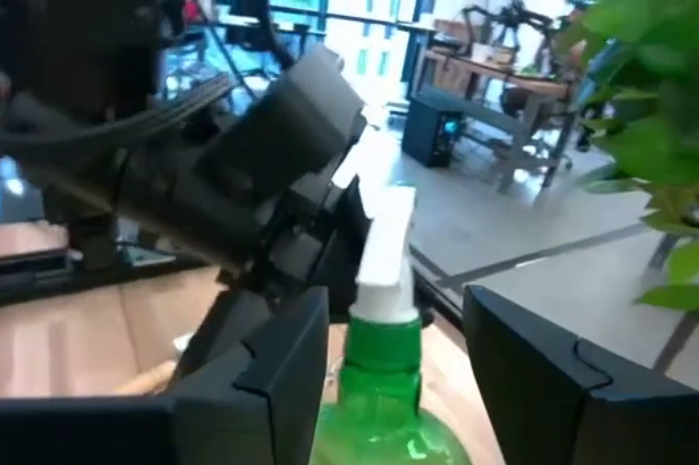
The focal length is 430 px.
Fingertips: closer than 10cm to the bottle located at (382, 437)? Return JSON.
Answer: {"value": true}
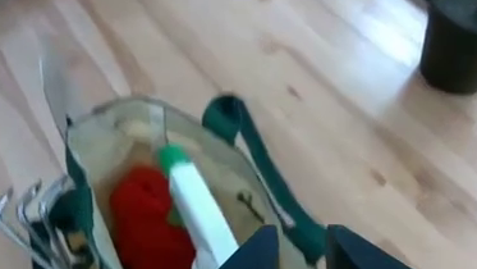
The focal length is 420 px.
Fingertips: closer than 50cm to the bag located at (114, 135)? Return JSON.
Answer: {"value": true}
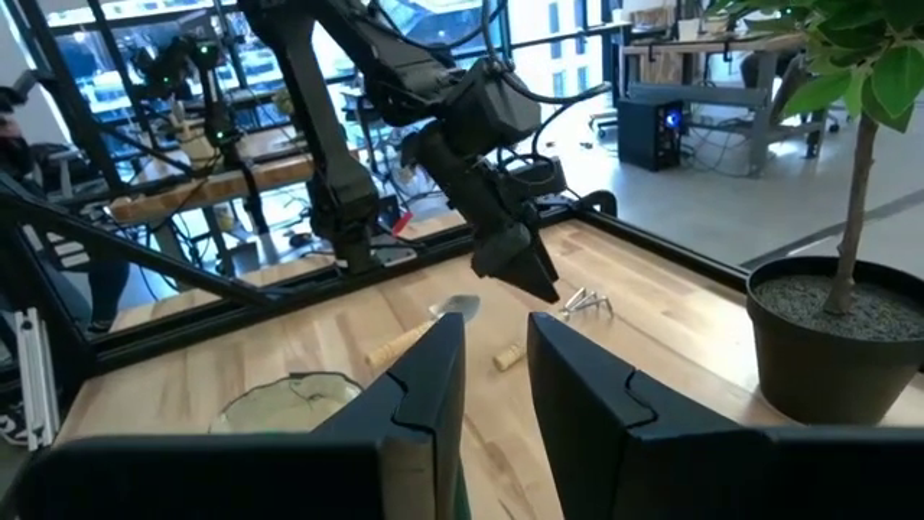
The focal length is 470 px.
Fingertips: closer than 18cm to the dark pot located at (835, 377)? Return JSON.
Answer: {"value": false}
